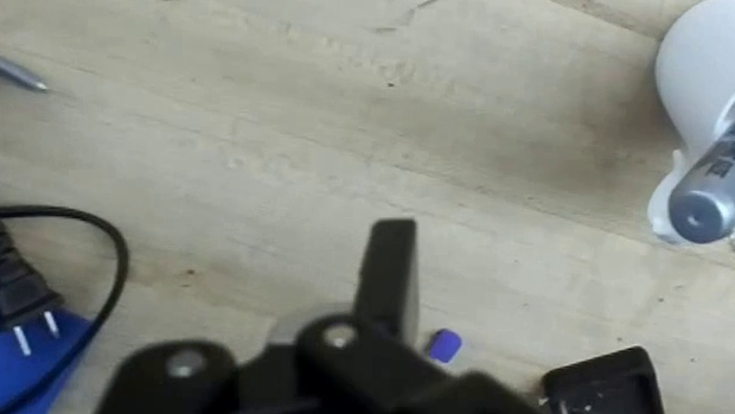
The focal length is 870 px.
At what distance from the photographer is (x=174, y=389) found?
0.353ft

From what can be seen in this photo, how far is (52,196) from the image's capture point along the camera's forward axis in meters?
0.39

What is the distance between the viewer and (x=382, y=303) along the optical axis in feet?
0.42

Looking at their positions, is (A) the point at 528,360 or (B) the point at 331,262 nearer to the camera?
(B) the point at 331,262

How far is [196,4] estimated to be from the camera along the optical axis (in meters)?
0.35

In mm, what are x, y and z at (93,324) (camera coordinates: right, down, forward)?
(-115, 49, 393)

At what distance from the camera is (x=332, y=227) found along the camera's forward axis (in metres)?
0.39

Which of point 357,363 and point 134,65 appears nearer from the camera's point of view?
point 357,363

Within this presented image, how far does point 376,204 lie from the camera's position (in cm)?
38.8

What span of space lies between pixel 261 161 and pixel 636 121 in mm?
162

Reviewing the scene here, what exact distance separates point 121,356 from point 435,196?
166 mm

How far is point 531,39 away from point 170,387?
0.27 metres

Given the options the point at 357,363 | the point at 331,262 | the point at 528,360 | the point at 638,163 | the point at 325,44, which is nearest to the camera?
the point at 357,363

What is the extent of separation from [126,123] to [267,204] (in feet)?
0.22

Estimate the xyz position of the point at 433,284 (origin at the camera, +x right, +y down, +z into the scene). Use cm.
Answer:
(3.1, 3.6, 40.8)

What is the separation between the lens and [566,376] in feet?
1.40

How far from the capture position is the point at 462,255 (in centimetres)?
40.1

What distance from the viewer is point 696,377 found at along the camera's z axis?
1.436 ft

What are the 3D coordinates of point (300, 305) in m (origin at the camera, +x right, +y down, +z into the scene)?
(-0.030, 0.045, 0.414)

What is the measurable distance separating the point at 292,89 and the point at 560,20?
0.373 feet

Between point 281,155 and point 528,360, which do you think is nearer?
point 281,155

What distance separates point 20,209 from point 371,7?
17.0cm

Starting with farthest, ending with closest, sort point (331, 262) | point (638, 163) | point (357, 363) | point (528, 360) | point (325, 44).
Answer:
1. point (528, 360)
2. point (331, 262)
3. point (638, 163)
4. point (325, 44)
5. point (357, 363)
